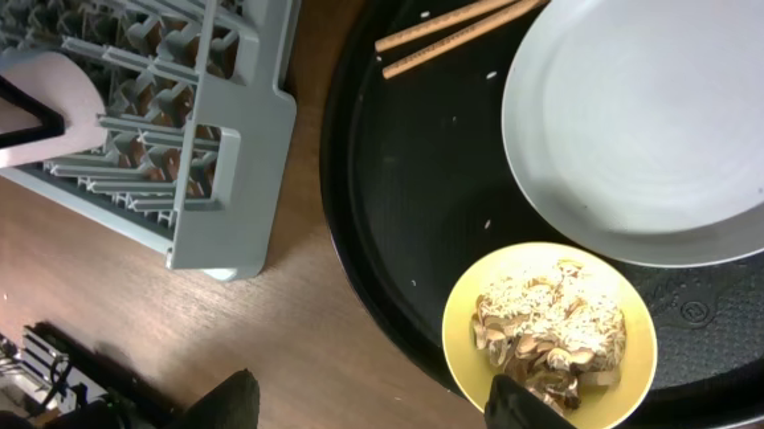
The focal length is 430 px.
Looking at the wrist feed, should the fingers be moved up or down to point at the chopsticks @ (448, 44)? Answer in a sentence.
To aim directly at the chopsticks @ (448, 44), the end effector must shift, in its own camera frame, up.
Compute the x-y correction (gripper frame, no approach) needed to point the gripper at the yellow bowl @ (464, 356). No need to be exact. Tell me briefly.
Move 0.06 metres to the right and 0.12 metres down.
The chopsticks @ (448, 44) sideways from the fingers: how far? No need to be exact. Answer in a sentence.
The left-right offset of the chopsticks @ (448, 44) with respect to the end effector is 0.05 metres to the right.
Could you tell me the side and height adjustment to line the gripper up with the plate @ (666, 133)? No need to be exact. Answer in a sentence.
Relative to where the gripper currently aims, the plate @ (666, 133) lies 0.18 metres to the right and 0.02 metres up.
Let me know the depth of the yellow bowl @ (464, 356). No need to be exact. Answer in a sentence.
Judging by eye, the yellow bowl @ (464, 356) is 0.29 metres from the camera.
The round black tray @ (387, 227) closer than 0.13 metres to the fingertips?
nope
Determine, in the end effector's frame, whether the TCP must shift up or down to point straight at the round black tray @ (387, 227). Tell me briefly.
Move the gripper down.
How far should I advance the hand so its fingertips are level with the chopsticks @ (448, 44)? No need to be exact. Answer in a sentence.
The gripper's remaining advance to be level with the chopsticks @ (448, 44) is 0.27 metres.
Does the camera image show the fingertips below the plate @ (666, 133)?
Yep.
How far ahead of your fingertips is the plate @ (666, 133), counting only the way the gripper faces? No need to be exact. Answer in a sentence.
Depth-wise, along the approach, the plate @ (666, 133) lies in front of the fingers by 0.19 metres.
